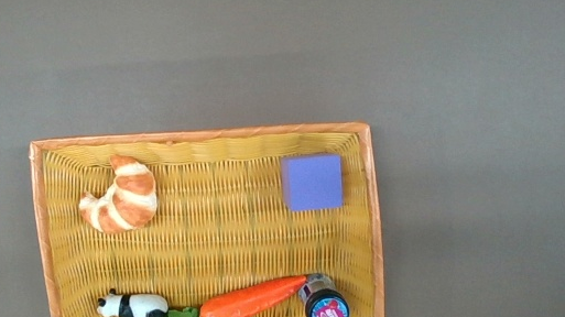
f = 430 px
Question: Suppose the carrot is centered in the frame; which way should the camera turn to center the small bottle at [326, 307] instead, right or left?
A: left B: right
Answer: B: right

Question: Moving the croissant only sideways to close the gap with the purple cube at [312, 178], does it go right or left?
A: left B: right
Answer: B: right

Question: If the image is rotated 180 degrees, which side of the carrot does the purple cube at [312, 178] end up on: left or right?
A: right B: left
Answer: B: left

Question: Cropping in from just one edge, from which edge, top or bottom, would the croissant survive longer than the small bottle at [326, 307]?
A: top B: bottom
Answer: B: bottom

Question: A guess about which side of the croissant the small bottle at [326, 307] is on turned out incorrect. Which side was guessed, left or right?
A: left B: right
Answer: A: left

